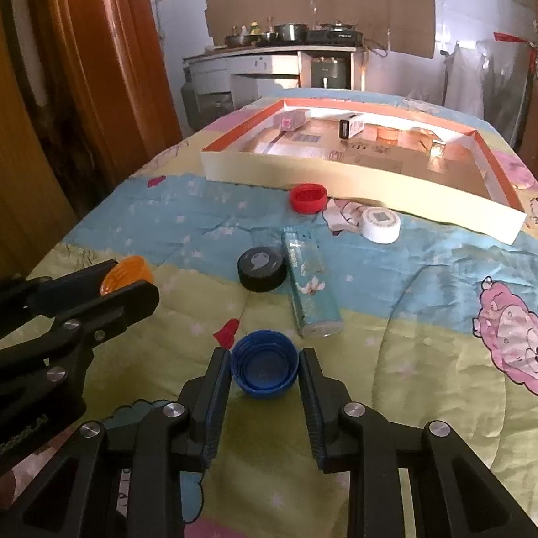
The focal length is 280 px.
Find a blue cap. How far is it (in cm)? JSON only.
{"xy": [264, 370], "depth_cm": 12.4}
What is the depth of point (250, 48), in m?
1.300
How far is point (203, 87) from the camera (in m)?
1.659
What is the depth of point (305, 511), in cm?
8.8
